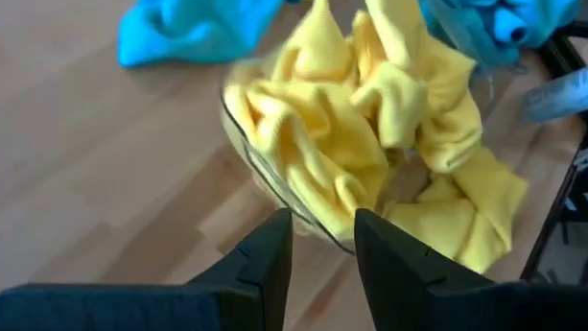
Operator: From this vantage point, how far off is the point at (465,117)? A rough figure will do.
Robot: 11 inches
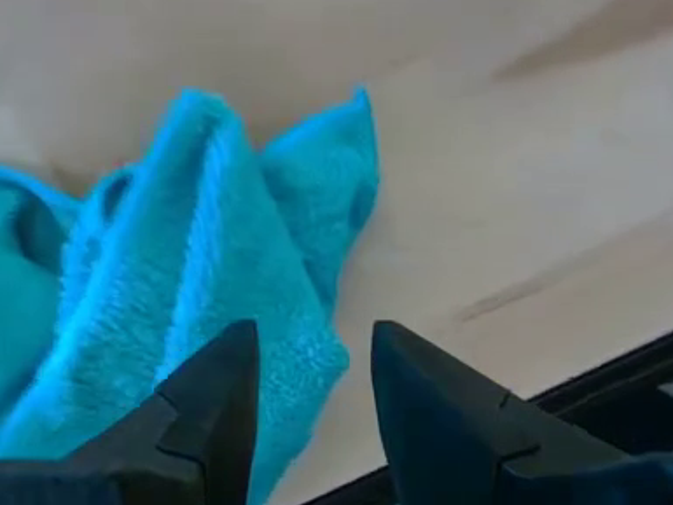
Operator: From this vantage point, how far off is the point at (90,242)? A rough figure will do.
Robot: 6 inches
